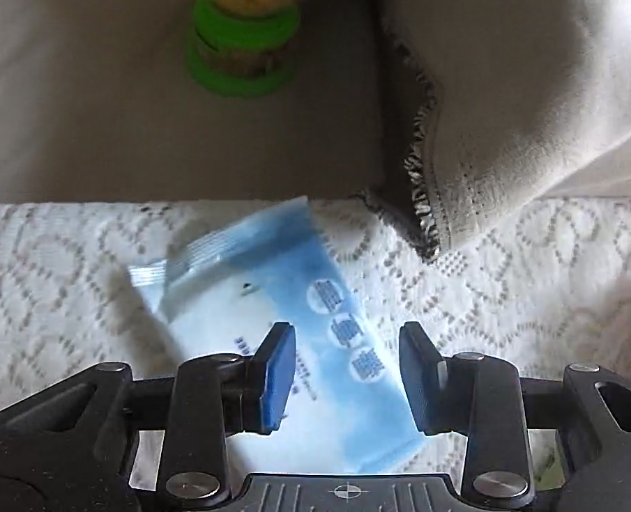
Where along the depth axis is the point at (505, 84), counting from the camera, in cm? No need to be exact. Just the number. 19
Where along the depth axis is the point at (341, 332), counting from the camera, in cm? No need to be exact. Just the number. 22
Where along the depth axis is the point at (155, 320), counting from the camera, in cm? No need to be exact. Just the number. 21
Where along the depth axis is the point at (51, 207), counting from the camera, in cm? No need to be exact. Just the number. 23
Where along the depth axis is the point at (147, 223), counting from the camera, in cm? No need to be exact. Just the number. 24
